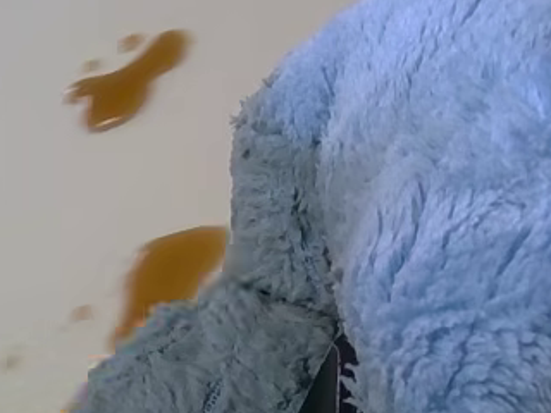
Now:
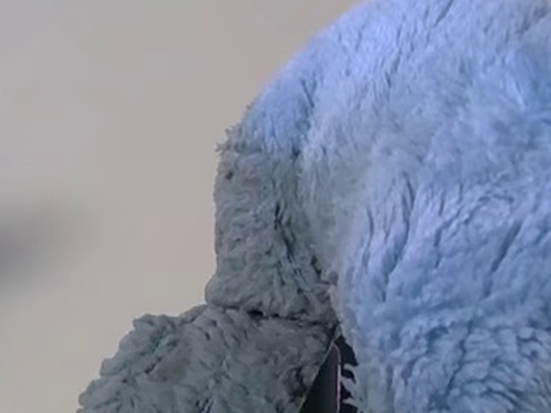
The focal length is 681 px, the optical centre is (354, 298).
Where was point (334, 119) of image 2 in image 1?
moved
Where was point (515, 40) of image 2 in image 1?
moved
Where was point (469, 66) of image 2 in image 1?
moved
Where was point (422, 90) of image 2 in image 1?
moved
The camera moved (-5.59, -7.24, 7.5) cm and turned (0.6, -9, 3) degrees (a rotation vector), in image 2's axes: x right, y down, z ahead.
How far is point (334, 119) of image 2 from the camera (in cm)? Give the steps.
In image 1: it moved, so can't triangulate
Depth: about 9.7 cm
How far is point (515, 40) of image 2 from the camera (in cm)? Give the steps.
In image 1: it moved, so can't triangulate
Depth: about 8.9 cm
